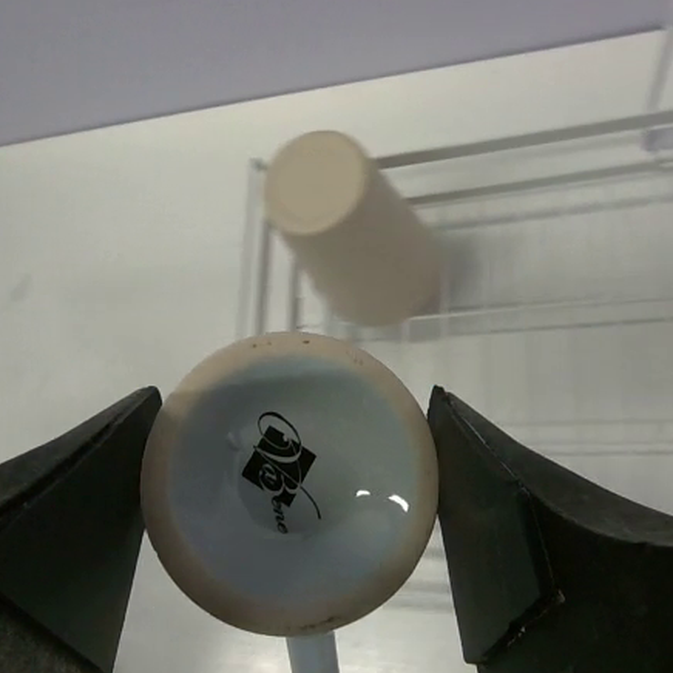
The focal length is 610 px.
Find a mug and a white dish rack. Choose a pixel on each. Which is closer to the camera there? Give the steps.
Mug: pixel (290, 482), depth ≈ 14.0 cm
White dish rack: pixel (613, 320), depth ≈ 40.7 cm
Depths: 14.0 < 40.7
Closer to the camera: mug
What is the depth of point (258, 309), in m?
0.50
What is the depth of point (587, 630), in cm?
6.4
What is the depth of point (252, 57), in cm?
51.2
